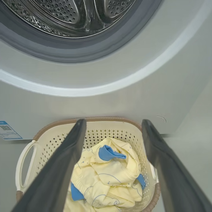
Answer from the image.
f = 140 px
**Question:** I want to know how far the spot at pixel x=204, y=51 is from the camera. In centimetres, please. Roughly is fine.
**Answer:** 24 cm.

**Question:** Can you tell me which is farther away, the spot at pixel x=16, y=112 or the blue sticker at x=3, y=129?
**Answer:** The blue sticker at x=3, y=129.

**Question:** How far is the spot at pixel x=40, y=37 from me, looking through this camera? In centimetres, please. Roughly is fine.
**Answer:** 26 cm.

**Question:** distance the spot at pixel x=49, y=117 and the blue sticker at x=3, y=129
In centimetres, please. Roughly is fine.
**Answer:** 16 cm.

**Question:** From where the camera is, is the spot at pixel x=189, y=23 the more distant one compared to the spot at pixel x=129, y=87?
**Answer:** Nope.

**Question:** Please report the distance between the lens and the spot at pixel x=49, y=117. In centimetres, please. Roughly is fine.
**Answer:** 39 cm.

